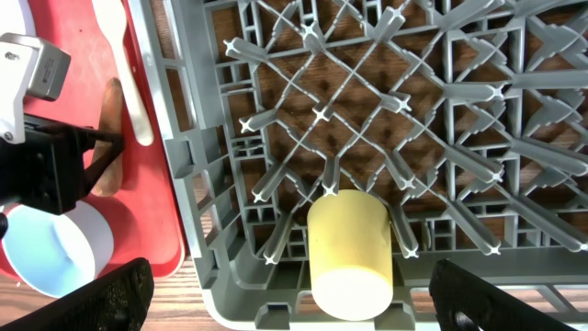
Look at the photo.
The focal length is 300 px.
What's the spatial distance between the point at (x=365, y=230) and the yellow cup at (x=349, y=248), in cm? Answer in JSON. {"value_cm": 2}
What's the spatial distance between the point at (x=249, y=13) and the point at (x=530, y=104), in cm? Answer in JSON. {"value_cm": 25}
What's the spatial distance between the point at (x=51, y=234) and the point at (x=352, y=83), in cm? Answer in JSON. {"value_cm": 41}
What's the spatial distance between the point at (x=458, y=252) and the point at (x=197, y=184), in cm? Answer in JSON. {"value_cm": 25}
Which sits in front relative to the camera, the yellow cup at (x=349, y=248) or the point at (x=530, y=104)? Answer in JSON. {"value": "yellow cup at (x=349, y=248)"}
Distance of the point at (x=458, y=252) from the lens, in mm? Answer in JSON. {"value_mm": 275}
